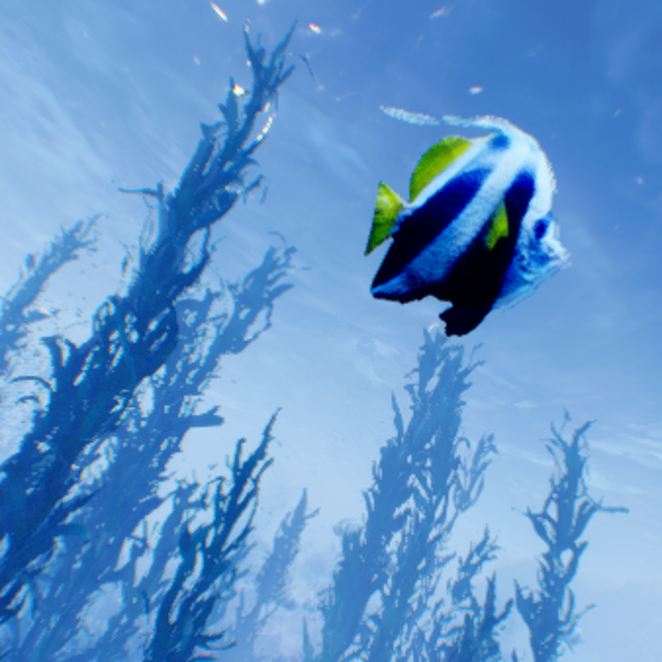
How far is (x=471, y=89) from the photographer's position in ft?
39.2

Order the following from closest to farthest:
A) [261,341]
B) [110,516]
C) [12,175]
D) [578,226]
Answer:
[110,516] → [578,226] → [12,175] → [261,341]

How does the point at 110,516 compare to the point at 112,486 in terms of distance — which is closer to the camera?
the point at 110,516

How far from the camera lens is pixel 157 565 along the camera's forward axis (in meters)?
9.10

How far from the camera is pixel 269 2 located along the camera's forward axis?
1252 centimetres

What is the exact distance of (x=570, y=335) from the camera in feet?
59.7

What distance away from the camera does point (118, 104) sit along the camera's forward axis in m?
18.1

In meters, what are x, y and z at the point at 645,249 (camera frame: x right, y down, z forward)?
(7.04, -1.77, 13.44)

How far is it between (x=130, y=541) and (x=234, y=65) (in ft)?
116

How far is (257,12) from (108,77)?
594 centimetres

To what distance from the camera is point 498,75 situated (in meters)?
11.4

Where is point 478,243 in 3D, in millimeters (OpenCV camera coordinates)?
(353, -197, 1463)

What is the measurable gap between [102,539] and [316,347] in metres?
21.3

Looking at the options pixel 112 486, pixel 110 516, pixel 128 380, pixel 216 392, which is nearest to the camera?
pixel 128 380

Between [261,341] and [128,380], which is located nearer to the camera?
[128,380]

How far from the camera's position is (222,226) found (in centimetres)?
2206

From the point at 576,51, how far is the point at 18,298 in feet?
32.1

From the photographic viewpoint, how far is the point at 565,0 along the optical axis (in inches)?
379

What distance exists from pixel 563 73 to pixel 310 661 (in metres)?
10.5

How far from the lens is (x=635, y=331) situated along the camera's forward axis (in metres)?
16.4

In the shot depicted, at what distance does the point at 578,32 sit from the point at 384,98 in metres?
4.29

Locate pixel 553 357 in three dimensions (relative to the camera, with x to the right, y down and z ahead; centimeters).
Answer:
(739, 93, 1991)

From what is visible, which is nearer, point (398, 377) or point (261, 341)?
point (398, 377)
